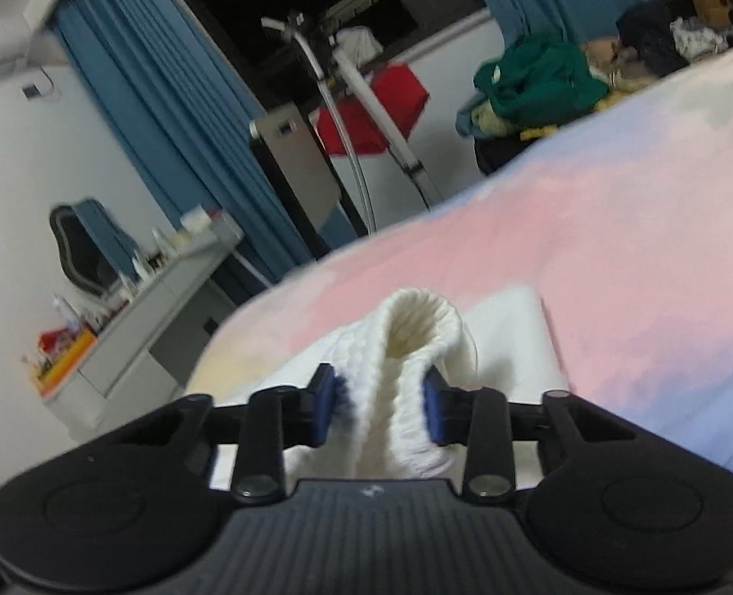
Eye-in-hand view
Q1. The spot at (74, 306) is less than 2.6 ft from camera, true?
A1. no

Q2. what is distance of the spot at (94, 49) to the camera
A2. 5.1 ft

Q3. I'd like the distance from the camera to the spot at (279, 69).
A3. 6.0 ft

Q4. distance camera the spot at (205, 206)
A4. 6.8 ft

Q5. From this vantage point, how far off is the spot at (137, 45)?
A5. 5.0 ft

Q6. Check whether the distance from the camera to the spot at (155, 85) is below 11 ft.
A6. yes

